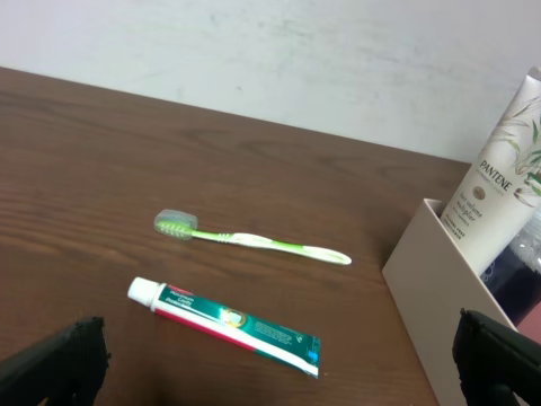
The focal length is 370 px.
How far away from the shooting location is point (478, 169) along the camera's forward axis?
0.260 metres

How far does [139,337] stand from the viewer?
25.0 cm

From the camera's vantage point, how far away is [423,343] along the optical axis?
281 millimetres

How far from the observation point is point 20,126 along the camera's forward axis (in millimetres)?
423

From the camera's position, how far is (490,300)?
0.220 m

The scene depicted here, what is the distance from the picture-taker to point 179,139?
19.15 inches

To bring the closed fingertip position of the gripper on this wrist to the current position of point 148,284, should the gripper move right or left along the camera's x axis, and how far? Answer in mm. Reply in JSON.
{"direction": "left", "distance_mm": 89}

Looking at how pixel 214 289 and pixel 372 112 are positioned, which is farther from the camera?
pixel 372 112

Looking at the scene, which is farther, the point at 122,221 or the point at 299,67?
the point at 299,67

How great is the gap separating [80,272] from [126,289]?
1.53 inches

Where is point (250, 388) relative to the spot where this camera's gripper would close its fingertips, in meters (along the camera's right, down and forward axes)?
(-0.013, 0.088, 0.144)

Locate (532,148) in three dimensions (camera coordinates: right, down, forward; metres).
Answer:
(0.167, -0.035, 0.230)

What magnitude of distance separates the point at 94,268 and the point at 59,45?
1.286 feet

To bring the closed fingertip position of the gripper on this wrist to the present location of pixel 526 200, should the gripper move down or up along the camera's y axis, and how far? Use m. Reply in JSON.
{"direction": "up", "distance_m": 0.036}

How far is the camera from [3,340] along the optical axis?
0.228 metres

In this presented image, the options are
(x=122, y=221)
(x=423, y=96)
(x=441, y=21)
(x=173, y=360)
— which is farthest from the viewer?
(x=423, y=96)

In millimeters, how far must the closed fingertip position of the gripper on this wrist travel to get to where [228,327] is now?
172

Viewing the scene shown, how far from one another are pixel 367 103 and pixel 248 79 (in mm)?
195

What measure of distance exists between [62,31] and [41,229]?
34.1 centimetres

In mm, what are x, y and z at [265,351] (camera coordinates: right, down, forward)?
(-4, 103, 254)

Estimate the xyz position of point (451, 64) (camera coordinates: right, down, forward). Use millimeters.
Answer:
(277, -212, 555)

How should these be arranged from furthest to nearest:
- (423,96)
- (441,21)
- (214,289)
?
(423,96)
(441,21)
(214,289)

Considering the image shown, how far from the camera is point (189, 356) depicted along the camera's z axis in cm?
24.7

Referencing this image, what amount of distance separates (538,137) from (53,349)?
10.71 inches

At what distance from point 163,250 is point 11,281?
0.111m

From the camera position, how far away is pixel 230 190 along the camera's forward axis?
0.419 metres

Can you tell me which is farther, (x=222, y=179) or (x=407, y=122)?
(x=407, y=122)
